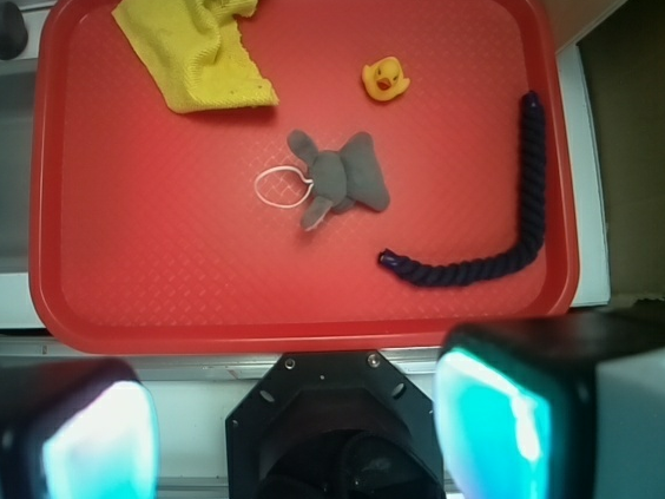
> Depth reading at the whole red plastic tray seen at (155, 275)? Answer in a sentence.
The camera is 27.5cm from the whole red plastic tray seen at (155, 275).
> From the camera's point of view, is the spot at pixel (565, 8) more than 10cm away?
Yep.
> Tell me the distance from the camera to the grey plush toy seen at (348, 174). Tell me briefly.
Close to 26.1cm.
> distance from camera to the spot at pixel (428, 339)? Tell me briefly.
Depth: 27.7cm.
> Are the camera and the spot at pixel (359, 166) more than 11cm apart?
Yep.
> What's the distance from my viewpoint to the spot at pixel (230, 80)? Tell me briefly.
Estimated at 27.7cm.
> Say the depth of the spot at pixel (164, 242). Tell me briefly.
Maybe 27.7cm.
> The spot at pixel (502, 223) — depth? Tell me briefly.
Its depth is about 30.1cm.
